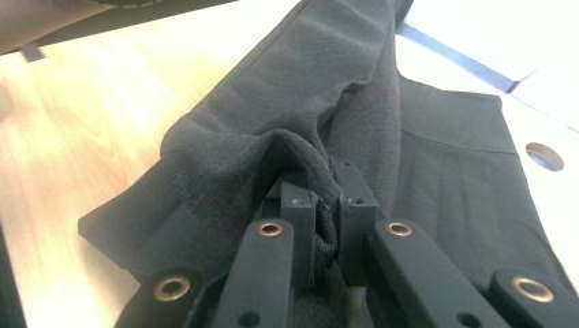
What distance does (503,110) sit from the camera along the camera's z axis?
42.2 centimetres

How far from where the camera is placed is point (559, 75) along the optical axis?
5.093 ft

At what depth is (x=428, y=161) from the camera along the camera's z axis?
1.059ft

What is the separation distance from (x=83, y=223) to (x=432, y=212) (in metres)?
0.31

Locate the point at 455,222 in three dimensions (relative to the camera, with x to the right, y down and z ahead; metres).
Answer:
(0.155, 0.054, 0.275)

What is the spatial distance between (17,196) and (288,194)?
30.5 cm

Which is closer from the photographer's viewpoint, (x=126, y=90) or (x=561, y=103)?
(x=126, y=90)

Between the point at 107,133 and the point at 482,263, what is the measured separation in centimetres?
39.1

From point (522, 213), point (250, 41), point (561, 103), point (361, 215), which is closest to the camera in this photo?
point (361, 215)

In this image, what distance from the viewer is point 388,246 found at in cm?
6.5

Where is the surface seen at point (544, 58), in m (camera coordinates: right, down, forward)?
(1.341, -0.555, 1.550)

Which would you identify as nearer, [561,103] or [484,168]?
[484,168]

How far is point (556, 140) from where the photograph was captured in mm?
389

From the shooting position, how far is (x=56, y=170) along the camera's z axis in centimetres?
28.8

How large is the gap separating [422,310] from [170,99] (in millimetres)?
380

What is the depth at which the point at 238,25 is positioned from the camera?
0.51 meters

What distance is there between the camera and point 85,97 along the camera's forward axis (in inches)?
14.08

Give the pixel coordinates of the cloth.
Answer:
(301, 157)
